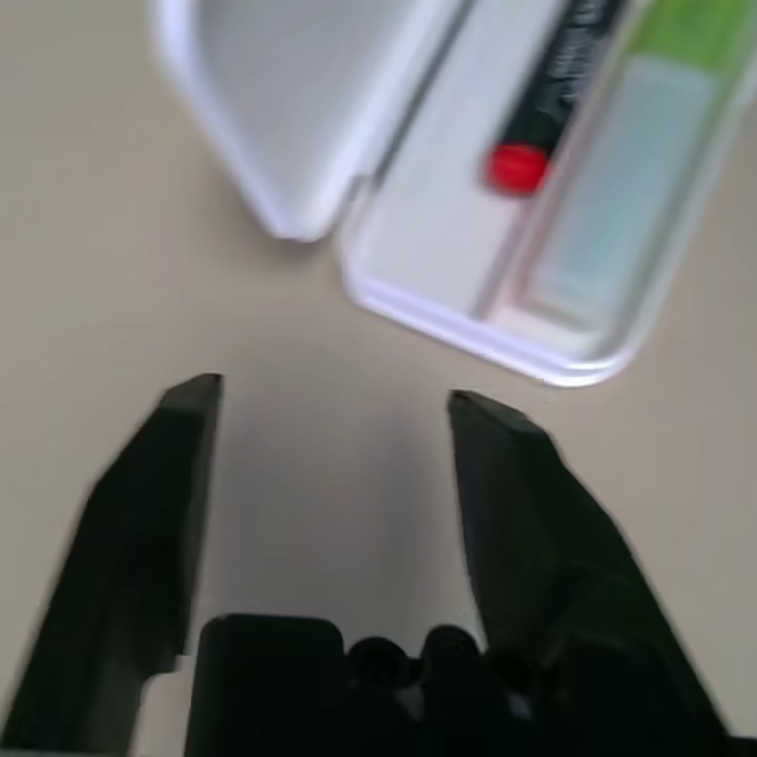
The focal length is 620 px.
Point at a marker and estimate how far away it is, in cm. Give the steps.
Pixel: (521, 158)
Opposite edges: (532, 80), (577, 102)
Apparent span = sqrt((577 - 532)^2 + (102 - 80)^2) = 50 px
Actual span ≈ 1.4 cm
Depth = focal length * actual span / apparent span = 620 * 1.4 / 50 = 17.4 cm
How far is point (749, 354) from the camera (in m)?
0.16
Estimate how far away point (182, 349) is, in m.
0.19
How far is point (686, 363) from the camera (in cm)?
16.5
